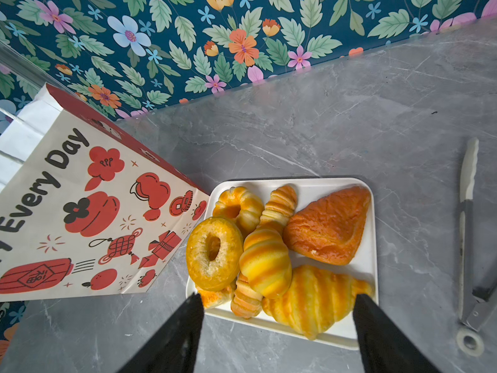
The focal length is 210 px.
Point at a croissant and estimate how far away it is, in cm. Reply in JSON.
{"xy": [317, 301], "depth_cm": 26.3}
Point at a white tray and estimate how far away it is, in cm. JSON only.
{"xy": [313, 189], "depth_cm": 37.6}
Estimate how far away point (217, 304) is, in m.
0.322
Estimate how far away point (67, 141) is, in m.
0.226
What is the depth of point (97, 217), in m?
0.278
